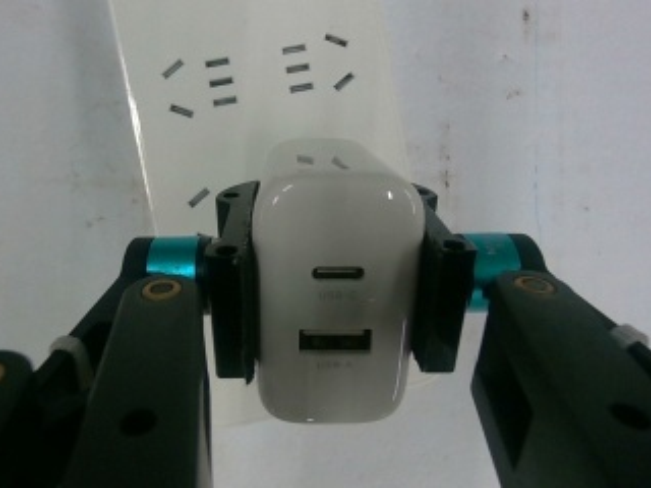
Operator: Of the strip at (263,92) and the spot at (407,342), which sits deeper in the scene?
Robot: It would be the strip at (263,92).
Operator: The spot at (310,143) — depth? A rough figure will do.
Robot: 0.12 m.
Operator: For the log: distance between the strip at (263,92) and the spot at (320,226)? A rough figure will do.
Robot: Best guess: 0.08 m.
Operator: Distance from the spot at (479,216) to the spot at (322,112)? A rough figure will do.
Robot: approx 0.08 m
